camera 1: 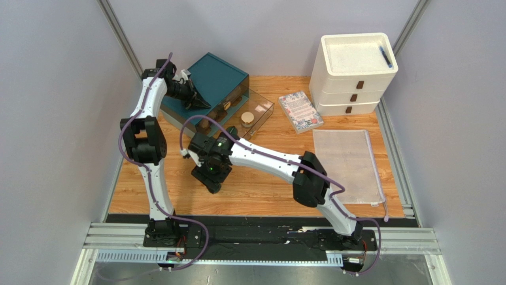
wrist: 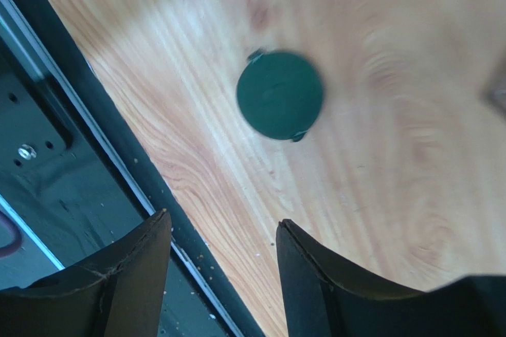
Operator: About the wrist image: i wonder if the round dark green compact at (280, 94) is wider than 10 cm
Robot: no
